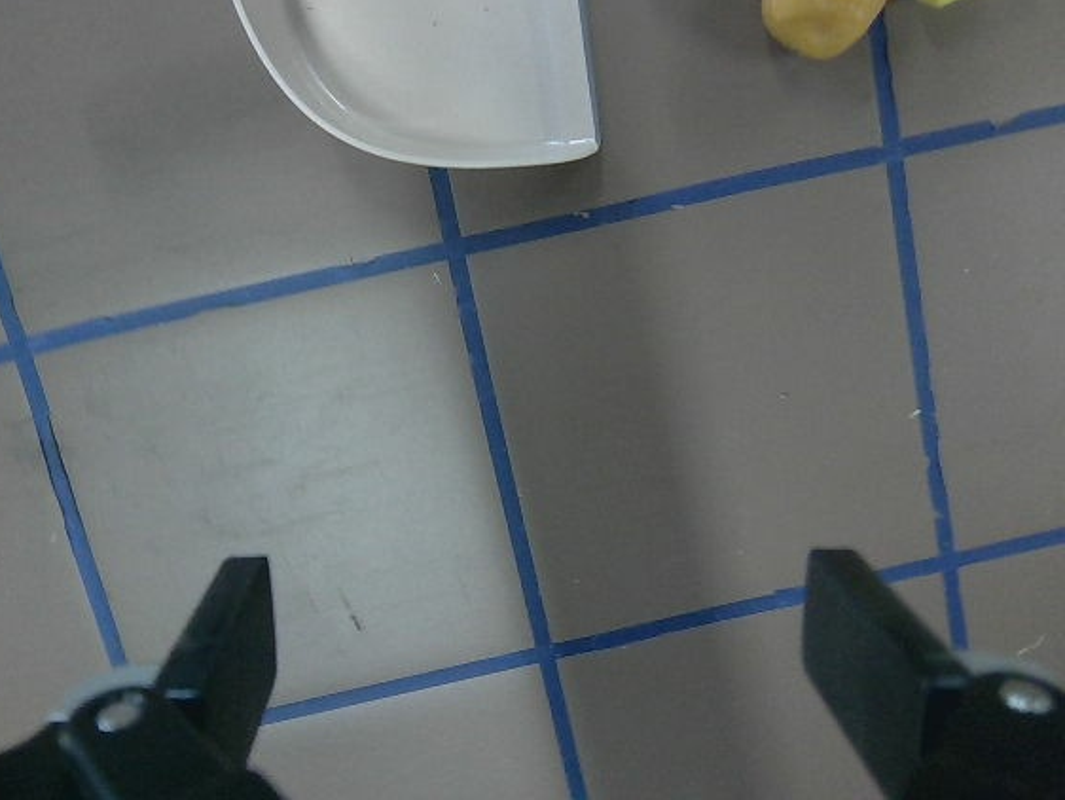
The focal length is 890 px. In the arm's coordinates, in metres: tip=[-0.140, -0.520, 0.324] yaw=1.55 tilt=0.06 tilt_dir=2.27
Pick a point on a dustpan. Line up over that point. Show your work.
Dustpan: pixel (410, 14)
Spot straight below the gripper: (482, 316)
Offset right in the picture ≈ -0.033 m
Offset up in the picture ≈ 0.154 m
Picture right, in the arm's axes = (cos(yaw), sin(yaw)) = (cos(1.55), sin(1.55)) = (0.021, 1.000)
Picture up, in the arm's axes = (-sin(yaw), cos(yaw)) = (-1.000, 0.021)
Move = offset right · picture right + offset up · picture up = -0.033 · (0.021, 1.000) + 0.154 · (-1.000, 0.021) = (-0.155, -0.030) m
New position = tip + move = (-0.140, -0.520) + (-0.155, -0.030) = (-0.295, -0.550) m
Distance to move = √((-0.155)² + (-0.030)²) = 0.158 m
Lined up already (within 0.02 m)? 0.158 ≥ 0.02, so no
